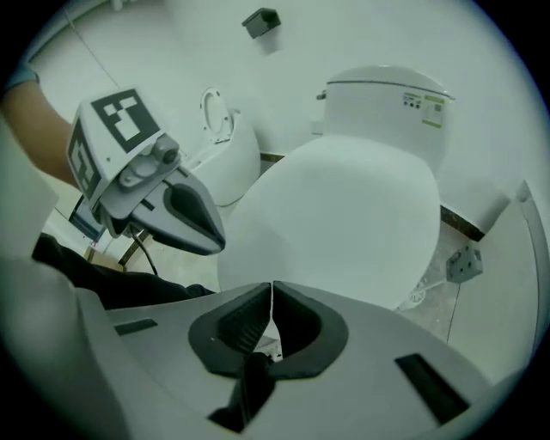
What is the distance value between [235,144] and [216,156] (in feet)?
0.523

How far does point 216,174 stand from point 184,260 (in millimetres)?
621

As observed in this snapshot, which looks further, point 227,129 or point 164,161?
point 227,129

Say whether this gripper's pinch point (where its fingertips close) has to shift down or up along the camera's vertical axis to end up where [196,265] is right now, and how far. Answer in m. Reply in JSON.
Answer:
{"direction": "down", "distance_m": 0.242}

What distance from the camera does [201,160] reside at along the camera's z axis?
0.935 metres

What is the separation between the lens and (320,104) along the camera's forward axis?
0.551 m

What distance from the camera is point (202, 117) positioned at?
0.790m

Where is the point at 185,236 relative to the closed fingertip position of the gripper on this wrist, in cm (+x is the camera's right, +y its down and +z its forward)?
(-7.7, -3.6, 0.1)

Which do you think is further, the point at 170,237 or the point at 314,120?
the point at 314,120

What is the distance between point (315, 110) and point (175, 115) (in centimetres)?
138.4

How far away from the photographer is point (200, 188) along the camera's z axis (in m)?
0.162

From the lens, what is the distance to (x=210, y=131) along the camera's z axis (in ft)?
2.814

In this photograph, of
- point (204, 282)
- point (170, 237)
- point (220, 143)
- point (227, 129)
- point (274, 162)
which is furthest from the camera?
point (274, 162)

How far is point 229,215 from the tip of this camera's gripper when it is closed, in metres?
0.882

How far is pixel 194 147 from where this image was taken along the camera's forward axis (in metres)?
1.244

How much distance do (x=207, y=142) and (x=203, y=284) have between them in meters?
1.081

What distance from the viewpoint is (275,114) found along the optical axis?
2.624 ft

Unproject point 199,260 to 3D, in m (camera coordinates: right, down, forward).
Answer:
(-0.476, 0.268, 0.737)

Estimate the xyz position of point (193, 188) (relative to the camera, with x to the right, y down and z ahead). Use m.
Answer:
(-0.106, -0.039, 0.151)

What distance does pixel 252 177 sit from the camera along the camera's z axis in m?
1.019

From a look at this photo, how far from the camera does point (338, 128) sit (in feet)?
1.120

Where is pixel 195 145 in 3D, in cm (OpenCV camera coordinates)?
(-90.5, -83.0, 123.3)

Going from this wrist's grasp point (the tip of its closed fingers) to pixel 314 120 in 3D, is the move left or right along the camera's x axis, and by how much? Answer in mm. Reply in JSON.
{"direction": "right", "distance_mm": 246}

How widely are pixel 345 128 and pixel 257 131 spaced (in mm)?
973

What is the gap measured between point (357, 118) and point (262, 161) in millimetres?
1105

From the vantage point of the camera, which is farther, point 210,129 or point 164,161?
point 210,129

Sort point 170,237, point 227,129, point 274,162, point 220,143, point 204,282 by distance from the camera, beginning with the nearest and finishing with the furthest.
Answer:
point 170,237 → point 204,282 → point 227,129 → point 220,143 → point 274,162
